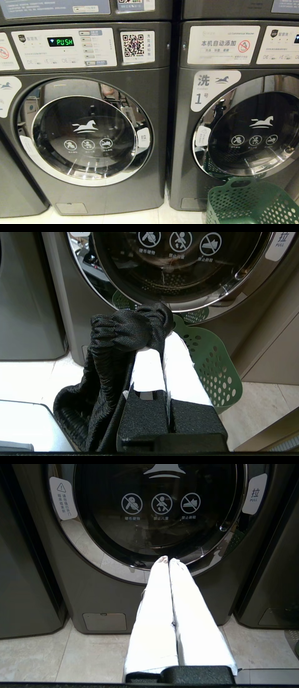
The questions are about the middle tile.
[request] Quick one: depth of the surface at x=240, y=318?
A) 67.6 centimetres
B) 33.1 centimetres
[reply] A)
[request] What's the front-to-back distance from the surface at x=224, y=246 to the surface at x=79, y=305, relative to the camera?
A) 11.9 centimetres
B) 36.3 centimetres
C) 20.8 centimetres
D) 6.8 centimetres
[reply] A)
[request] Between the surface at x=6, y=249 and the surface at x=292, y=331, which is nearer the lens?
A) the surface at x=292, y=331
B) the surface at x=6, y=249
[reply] B)
